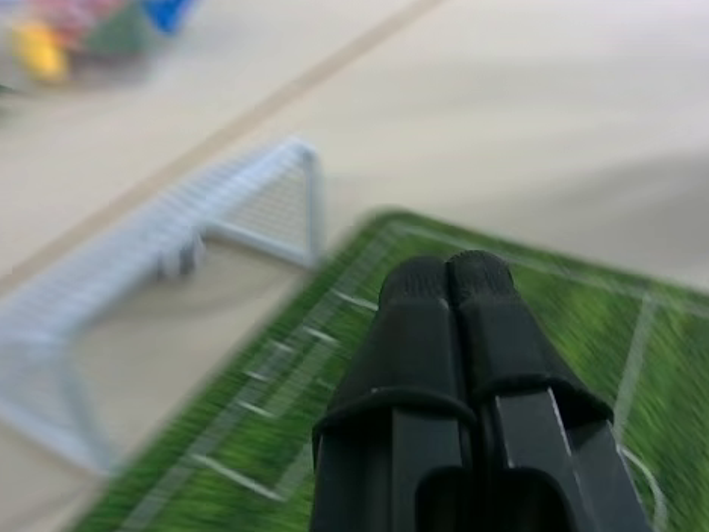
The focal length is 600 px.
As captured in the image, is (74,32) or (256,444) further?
(74,32)

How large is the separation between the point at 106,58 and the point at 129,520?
0.356 m

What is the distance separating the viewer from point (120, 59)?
0.430 m

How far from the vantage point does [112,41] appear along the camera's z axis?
1.392 ft

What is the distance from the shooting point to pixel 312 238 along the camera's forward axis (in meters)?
0.267

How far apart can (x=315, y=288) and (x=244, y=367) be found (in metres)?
0.045

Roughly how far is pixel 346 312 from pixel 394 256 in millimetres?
38

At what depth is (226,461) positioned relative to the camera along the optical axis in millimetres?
180

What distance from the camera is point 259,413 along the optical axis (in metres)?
0.194

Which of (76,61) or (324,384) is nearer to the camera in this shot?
(324,384)

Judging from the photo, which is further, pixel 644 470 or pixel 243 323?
pixel 243 323

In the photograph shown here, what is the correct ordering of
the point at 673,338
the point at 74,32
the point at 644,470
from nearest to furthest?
the point at 644,470 < the point at 673,338 < the point at 74,32

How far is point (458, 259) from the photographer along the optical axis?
9.7 centimetres

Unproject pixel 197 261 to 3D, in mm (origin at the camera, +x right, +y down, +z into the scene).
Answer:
(-67, -2, 265)

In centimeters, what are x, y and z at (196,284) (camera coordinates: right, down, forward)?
(-6.5, 0.7, 25.2)

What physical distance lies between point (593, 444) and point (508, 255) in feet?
0.620

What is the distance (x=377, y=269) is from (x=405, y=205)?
5.3 cm

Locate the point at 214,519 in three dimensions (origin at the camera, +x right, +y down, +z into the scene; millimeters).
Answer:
(-38, 69, 165)

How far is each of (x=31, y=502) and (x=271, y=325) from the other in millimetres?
91

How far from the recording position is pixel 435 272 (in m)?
0.091

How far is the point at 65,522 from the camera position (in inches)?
6.72

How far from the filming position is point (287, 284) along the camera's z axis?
244mm

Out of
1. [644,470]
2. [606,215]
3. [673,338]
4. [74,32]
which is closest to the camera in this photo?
[644,470]
